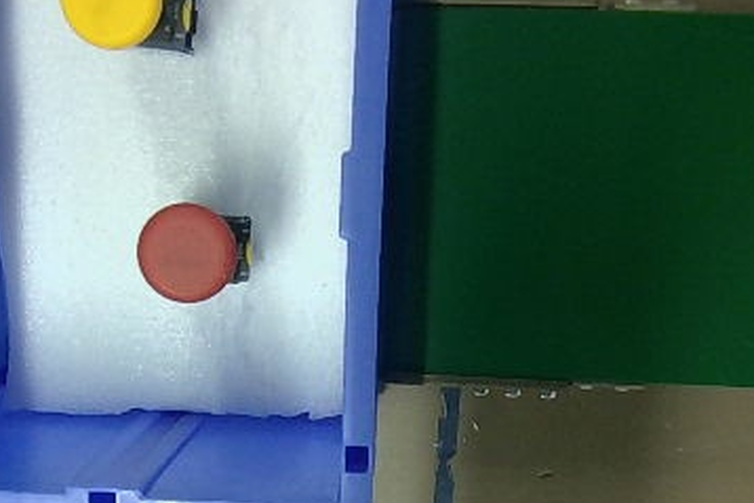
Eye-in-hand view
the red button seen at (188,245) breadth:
38 mm
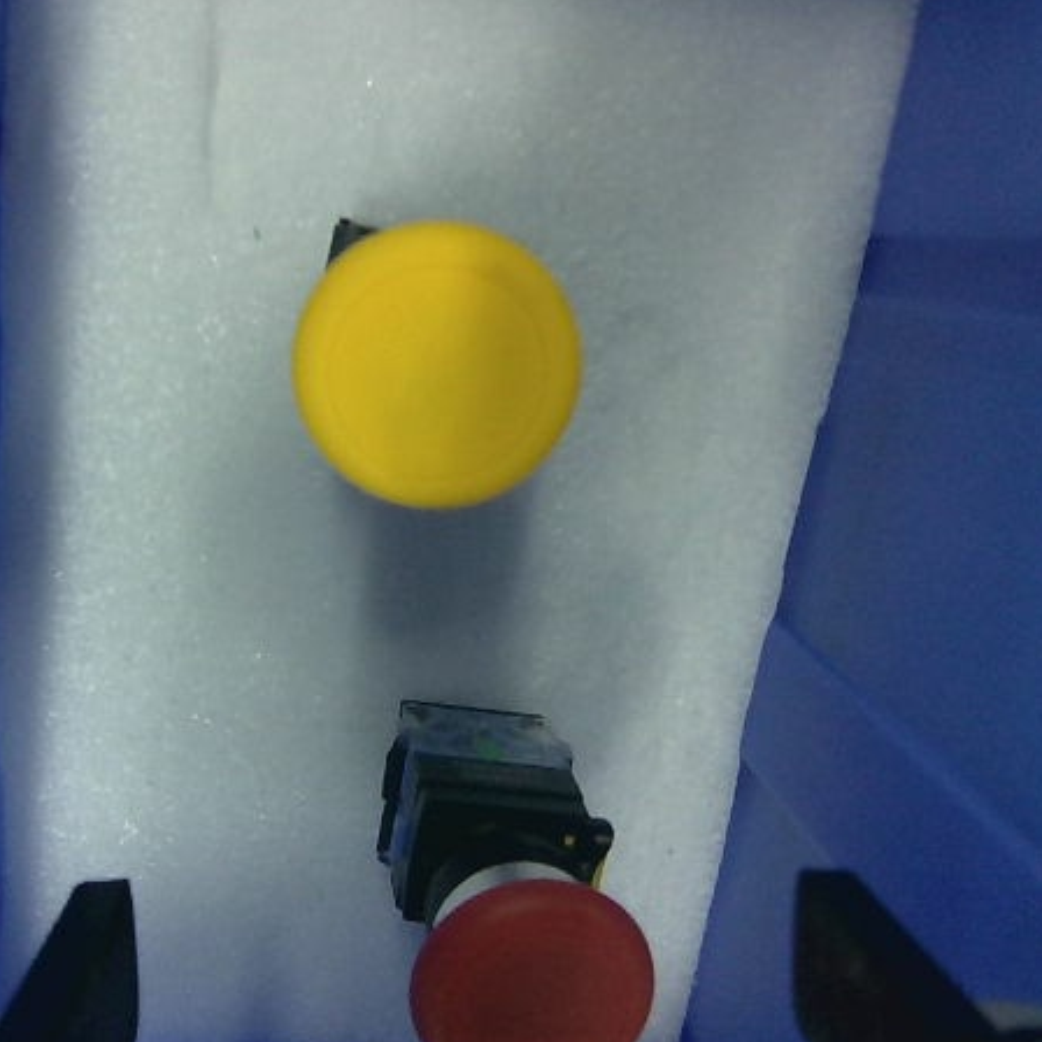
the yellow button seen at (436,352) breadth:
37 mm
